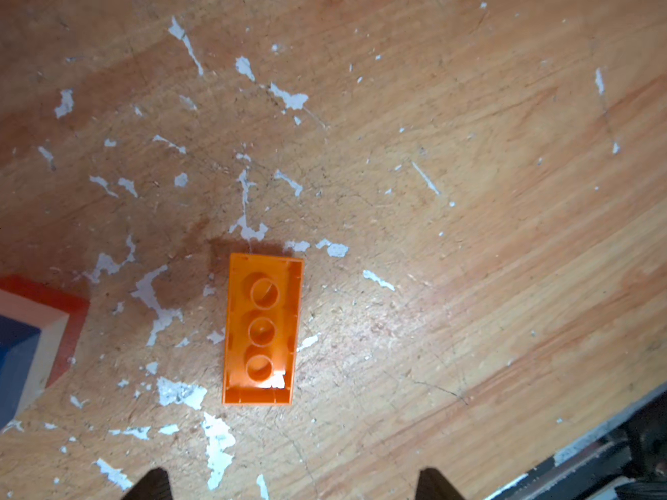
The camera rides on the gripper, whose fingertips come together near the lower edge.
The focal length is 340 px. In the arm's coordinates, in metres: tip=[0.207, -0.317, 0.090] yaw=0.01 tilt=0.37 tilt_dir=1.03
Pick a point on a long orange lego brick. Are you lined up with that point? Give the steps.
Long orange lego brick: pixel (259, 327)
Spot straight below the gripper: (264, 388)
Offset right in the picture ≈ -0.002 m
Offset up in the picture ≈ 0.027 m
Picture right, in the arm's axes = (cos(yaw), sin(yaw)) = (cos(0.01), sin(0.01)) = (1.000, 0.010)
Picture up, in the arm's axes = (-sin(yaw), cos(yaw)) = (-0.010, 1.000)
Move = offset right × picture right + offset up × picture up = -0.002 × (1.000, 0.010) + 0.027 × (-0.010, 1.000) = (-0.002, 0.027) m
Target = tip + move = (0.207, -0.317) + (-0.002, 0.027) = (0.205, -0.290) m
Length of the move = √((-0.002)² + 0.027²) = 0.027 m
Lined up (within 0.02 m)? 0.027 ≥ 0.02, so no
